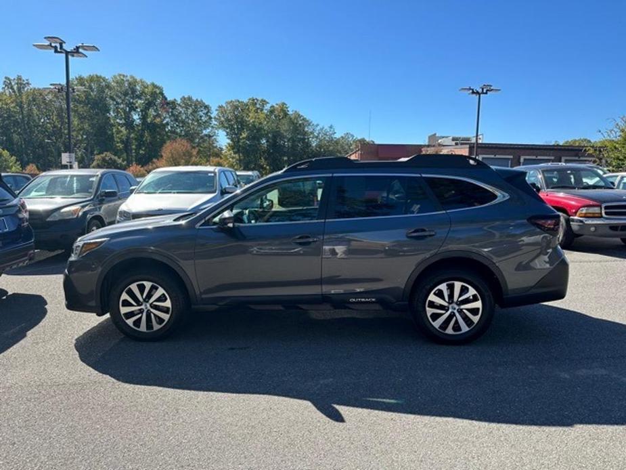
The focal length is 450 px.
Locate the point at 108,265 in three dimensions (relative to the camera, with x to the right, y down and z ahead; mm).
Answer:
(-2033, 306, 4477)

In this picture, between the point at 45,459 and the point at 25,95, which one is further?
the point at 25,95

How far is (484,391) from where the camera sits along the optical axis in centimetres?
358

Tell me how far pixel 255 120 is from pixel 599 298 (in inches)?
2142

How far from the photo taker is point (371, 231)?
4367 mm

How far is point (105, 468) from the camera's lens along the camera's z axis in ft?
8.80

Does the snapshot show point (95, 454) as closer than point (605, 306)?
Yes

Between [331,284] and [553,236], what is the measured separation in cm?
224

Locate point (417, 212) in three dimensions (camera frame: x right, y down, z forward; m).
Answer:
(1.04, -0.22, 4.45)

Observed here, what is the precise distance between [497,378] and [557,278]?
135cm

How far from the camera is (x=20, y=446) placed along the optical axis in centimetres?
289

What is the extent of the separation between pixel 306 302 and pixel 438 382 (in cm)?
143

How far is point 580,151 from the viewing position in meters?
40.7

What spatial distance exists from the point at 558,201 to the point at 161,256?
8668 millimetres

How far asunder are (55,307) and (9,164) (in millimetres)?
51700

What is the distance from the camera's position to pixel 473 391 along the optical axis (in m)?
3.58

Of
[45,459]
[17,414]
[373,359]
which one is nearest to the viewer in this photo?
[45,459]

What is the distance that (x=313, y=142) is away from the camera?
192 ft

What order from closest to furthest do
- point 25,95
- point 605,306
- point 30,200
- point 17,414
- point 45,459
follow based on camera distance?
point 45,459
point 17,414
point 605,306
point 30,200
point 25,95

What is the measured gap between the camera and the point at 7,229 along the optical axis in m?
6.05

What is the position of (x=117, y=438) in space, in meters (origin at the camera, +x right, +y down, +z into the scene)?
(-1.30, 1.35, 2.99)

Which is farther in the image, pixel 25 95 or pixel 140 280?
pixel 25 95

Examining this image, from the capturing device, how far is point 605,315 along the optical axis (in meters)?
5.42
